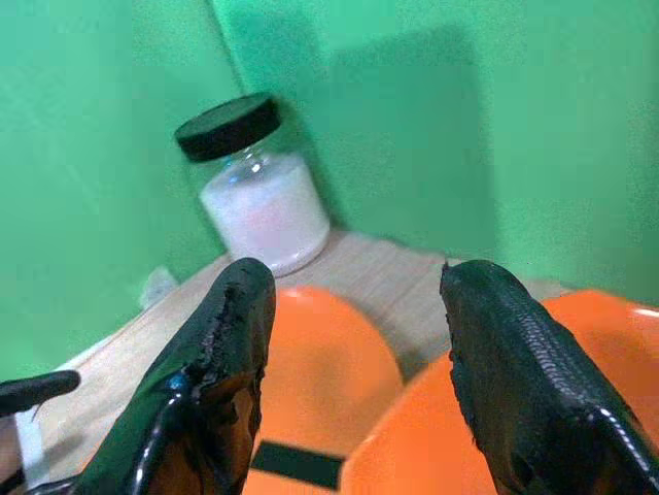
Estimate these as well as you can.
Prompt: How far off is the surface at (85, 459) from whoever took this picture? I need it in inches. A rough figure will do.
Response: About 12 in

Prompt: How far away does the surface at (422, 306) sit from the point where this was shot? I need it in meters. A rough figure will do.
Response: About 0.32 m

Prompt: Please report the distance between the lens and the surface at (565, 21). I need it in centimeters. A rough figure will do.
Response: About 19 cm

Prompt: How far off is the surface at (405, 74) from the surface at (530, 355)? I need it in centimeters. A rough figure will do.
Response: About 24 cm

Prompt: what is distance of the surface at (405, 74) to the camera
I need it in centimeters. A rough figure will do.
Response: About 27 cm

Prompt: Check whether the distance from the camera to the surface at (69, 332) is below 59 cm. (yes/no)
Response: Yes

